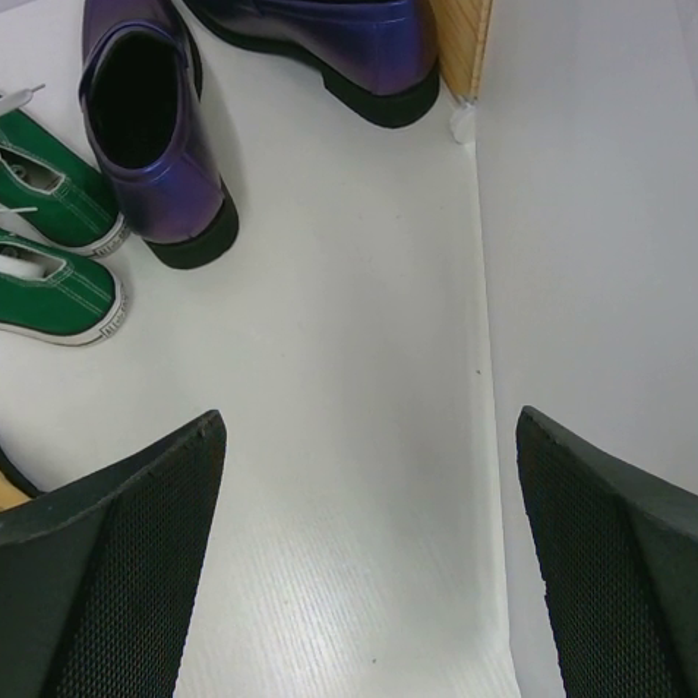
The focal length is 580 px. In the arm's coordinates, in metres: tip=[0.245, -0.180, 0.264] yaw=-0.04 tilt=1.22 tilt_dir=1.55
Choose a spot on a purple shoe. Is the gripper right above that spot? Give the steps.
Purple shoe: at (141, 79)
Going straight down, the gripper lands at: (388, 500)
Error right in the picture: about -0.173 m
Error up in the picture: about 0.286 m
Picture right, in the arm's axes = (cos(yaw), sin(yaw)) = (cos(-0.04), sin(-0.04)) = (0.999, -0.040)
Picture up, in the arm's axes = (-sin(yaw), cos(yaw)) = (0.040, 0.999)
Move = error right * picture right + error up * picture up = -0.173 * (0.999, -0.040) + 0.286 * (0.040, 0.999) = (-0.161, 0.293) m
Goal = tip + move = (0.245, -0.180) + (-0.161, 0.293) = (0.084, 0.113) m
Distance to move = sqrt((-0.161)^2 + 0.293^2) = 0.334 m
Lined up (within 0.02 m)? 0.334 >= 0.02, so no
